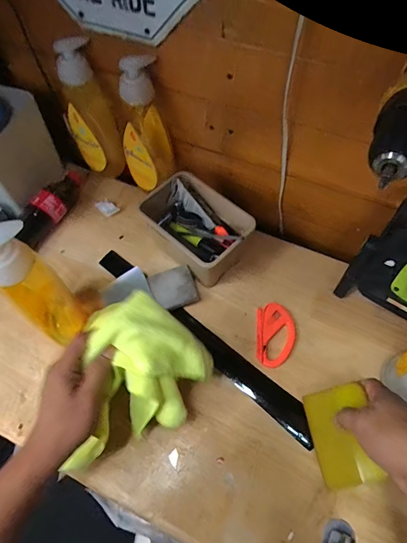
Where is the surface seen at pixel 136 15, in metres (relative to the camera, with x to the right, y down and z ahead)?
(-0.083, -0.316, 0.433)

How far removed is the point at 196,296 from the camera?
54.3cm

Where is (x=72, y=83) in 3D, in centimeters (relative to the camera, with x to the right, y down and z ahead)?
(-19.4, -27.9, 52.0)

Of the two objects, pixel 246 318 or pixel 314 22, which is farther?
pixel 246 318

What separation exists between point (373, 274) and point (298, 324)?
12.8 cm

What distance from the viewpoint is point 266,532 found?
16.19 inches

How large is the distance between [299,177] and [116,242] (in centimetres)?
32.0

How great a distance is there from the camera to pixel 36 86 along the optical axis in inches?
21.85

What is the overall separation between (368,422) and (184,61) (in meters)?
0.478

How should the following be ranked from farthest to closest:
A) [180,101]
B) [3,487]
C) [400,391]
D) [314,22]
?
[180,101] → [400,391] → [314,22] → [3,487]

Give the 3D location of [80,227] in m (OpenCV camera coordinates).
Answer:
(-0.221, -0.078, 0.628)

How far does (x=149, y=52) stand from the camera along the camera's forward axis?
0.468 metres

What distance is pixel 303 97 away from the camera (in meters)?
0.457

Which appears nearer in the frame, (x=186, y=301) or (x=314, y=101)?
(x=314, y=101)

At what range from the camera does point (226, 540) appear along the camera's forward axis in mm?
410

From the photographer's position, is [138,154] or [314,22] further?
[138,154]

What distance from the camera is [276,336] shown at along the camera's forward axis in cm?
51.9

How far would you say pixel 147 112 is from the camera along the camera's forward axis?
0.531m

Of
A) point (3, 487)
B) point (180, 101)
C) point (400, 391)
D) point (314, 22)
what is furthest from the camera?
point (180, 101)

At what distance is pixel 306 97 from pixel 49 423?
0.484 metres

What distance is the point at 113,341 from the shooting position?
367 mm

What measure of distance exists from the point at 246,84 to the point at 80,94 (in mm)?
257
